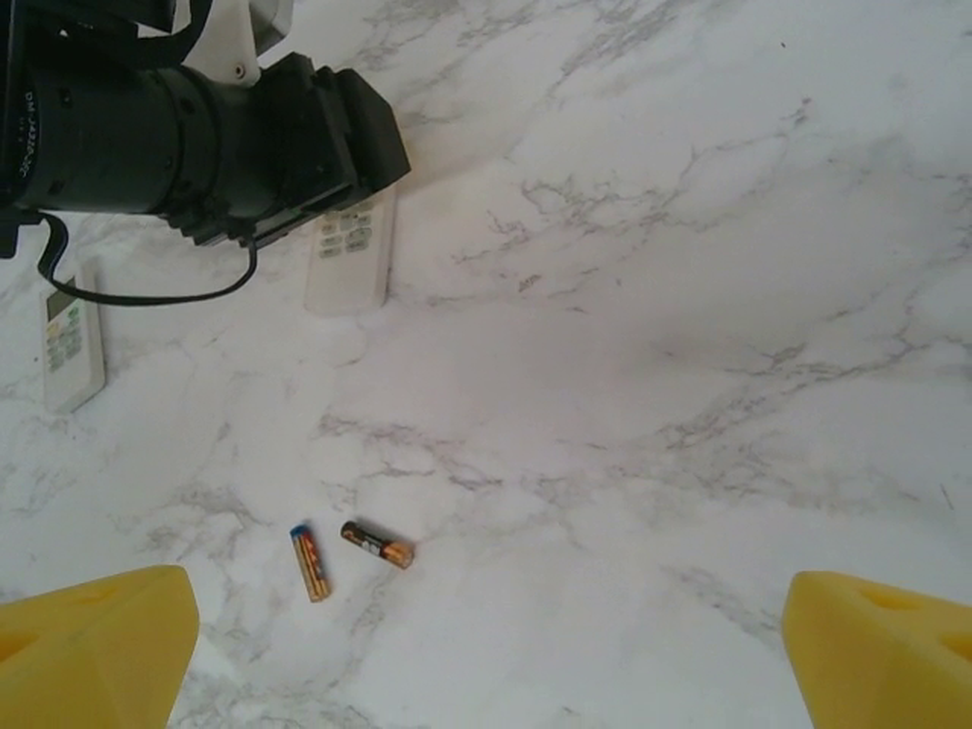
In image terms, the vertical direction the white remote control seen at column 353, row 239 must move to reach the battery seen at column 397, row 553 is down.
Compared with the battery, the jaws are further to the right in the image.
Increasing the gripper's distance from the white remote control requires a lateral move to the right.
